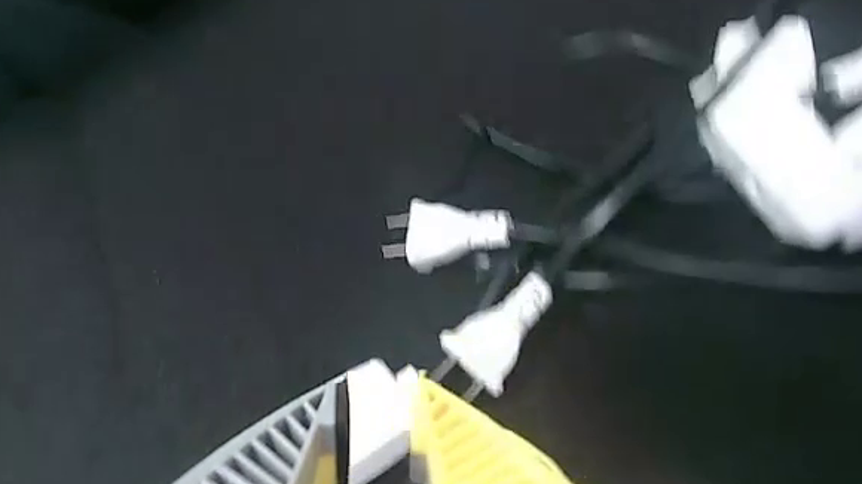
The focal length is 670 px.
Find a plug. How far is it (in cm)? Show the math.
Location: (445, 232)
Edge pixels: (443, 263), (451, 206)
Size in the image = √((451 − 443)² + (263 − 206)²) = 58 px
Physical size ≈ 2.1 cm
Distance = focal length × physical size / size in the image = 670 × 2.1 / 58 = 24.3 cm
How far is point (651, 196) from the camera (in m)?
0.225
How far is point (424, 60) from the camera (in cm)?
28.9
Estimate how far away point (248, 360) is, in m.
0.256
